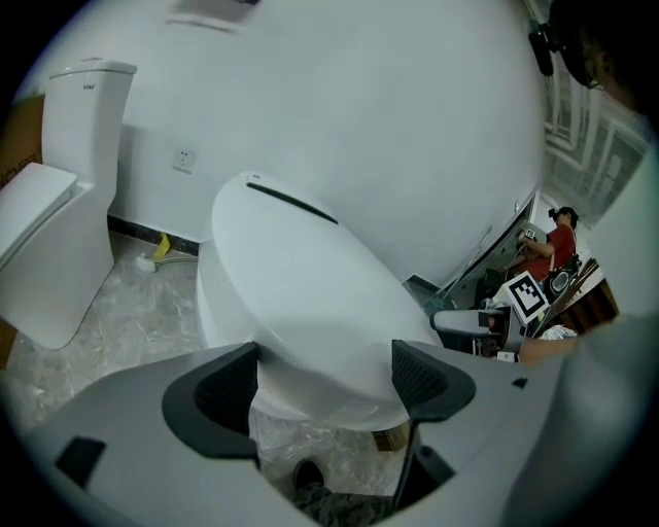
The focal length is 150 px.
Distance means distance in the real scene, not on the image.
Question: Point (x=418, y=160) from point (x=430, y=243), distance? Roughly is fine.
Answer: About 26 inches apart.

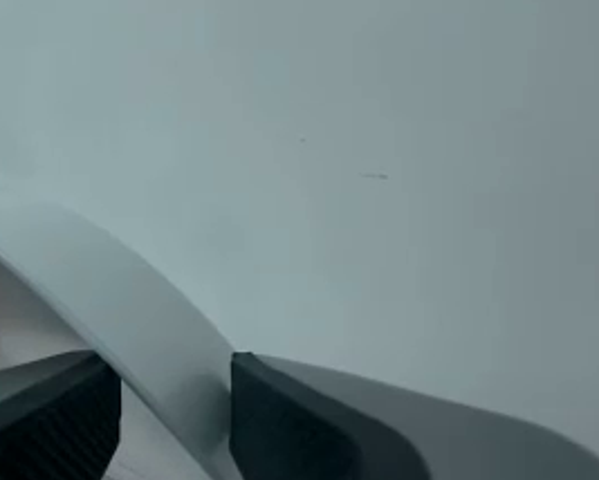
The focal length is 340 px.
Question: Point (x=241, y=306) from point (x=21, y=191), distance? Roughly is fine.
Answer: About 15 inches apart.

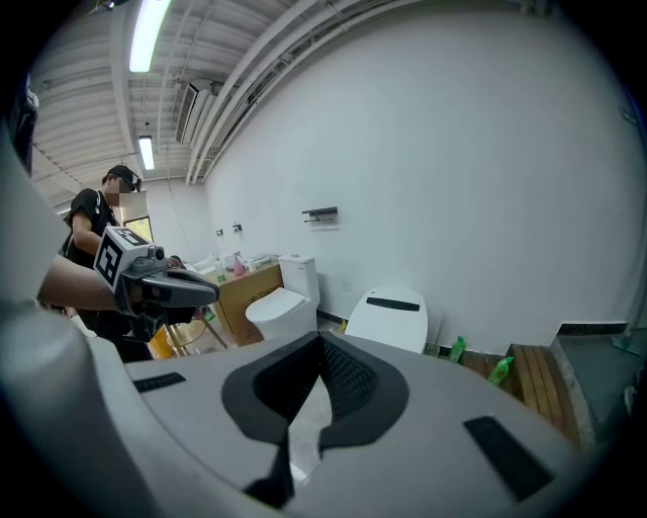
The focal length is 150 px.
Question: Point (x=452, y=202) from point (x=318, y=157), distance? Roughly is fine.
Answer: About 39 inches apart.

